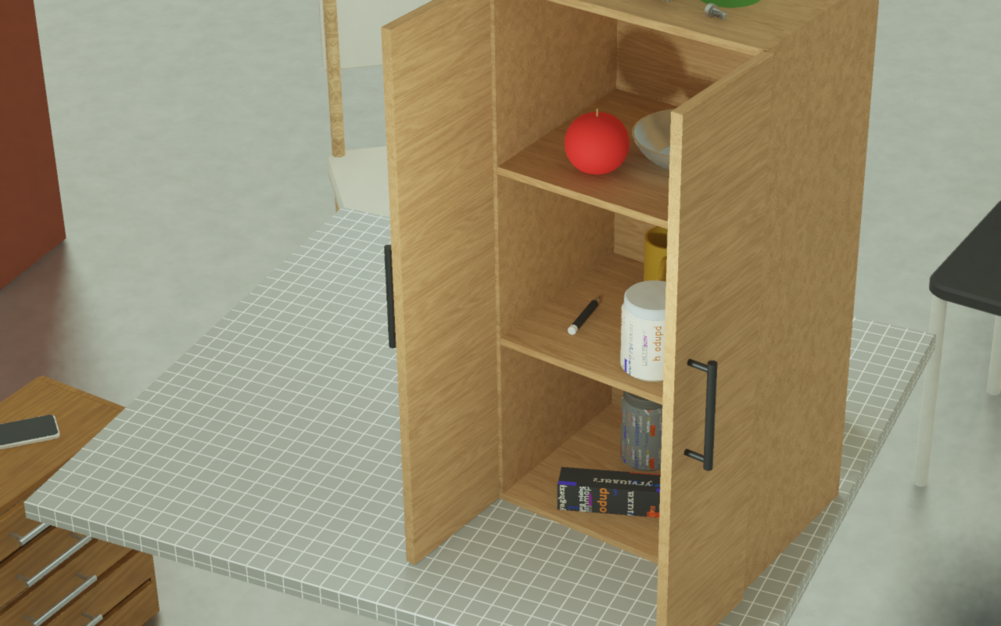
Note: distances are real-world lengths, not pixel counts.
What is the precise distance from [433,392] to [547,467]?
31.5cm

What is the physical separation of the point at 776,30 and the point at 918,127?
10.868 ft

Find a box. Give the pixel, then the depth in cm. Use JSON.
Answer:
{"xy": [609, 492], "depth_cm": 281.8}

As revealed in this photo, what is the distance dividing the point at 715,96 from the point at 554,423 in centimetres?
81.6

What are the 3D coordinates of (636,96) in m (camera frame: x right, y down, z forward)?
(0.176, -0.279, 2.783)

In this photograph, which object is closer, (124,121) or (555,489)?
(555,489)

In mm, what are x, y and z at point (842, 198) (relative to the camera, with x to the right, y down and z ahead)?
(412, -138, 2598)

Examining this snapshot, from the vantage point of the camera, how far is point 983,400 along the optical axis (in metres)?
4.495

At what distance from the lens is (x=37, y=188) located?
16.360 feet

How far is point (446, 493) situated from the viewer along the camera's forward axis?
2771mm

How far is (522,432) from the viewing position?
2.870 meters

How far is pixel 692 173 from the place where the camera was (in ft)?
7.348

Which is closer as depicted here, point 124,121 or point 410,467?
point 410,467

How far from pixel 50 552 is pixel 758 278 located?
63.95 inches

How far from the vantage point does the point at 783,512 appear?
274.3 cm

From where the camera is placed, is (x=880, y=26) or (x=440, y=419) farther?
(x=880, y=26)

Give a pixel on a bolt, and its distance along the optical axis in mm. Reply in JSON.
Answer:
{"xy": [715, 12], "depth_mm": 2378}

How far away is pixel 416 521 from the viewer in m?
2.733

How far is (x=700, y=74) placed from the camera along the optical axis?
2.713 metres
